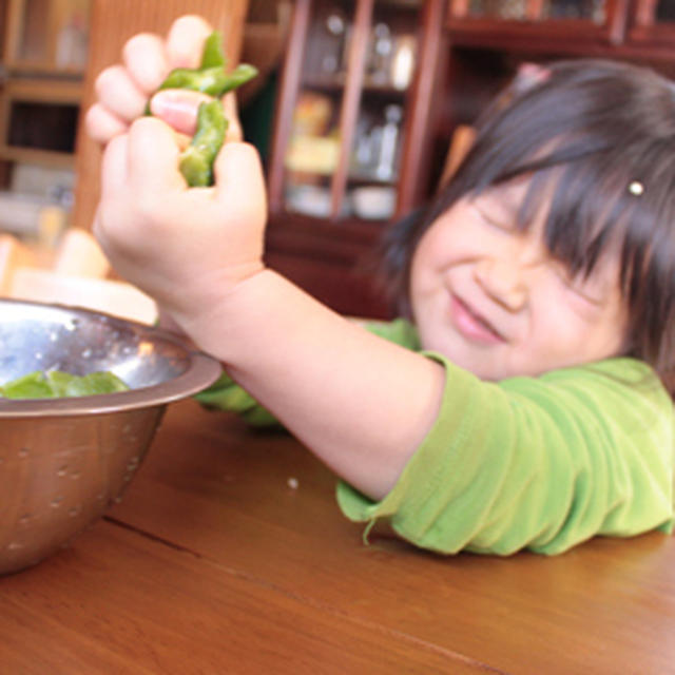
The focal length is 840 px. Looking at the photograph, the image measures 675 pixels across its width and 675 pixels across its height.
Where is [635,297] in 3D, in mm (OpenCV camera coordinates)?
(247, -33, 692)

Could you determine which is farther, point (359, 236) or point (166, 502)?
point (359, 236)

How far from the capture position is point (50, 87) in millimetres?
4797

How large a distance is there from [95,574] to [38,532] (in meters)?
0.05

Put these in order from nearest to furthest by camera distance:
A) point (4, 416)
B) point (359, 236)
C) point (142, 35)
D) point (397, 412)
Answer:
point (4, 416), point (397, 412), point (142, 35), point (359, 236)

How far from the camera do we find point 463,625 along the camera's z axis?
39cm

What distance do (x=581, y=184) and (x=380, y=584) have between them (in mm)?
406

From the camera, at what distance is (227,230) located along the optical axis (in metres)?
0.40

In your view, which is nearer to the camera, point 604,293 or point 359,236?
point 604,293

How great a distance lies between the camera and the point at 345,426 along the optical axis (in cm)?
45

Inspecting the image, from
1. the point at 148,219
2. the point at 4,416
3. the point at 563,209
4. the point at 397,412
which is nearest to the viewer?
the point at 4,416

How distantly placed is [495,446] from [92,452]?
235mm

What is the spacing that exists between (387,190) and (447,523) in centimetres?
242

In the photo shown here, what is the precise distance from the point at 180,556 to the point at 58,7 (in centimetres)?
533

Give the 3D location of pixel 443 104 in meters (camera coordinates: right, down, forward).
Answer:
(0.34, -0.75, 2.71)

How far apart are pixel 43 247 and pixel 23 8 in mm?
3290

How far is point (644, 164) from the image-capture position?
0.69 metres

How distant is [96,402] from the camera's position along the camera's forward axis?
1.02 feet

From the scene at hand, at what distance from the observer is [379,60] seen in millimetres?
2861

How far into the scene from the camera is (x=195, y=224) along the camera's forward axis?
0.39 metres

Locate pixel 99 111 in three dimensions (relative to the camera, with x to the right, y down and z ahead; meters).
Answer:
(-0.15, -0.15, 0.54)

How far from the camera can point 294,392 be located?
45 centimetres

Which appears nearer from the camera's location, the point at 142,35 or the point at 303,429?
the point at 303,429
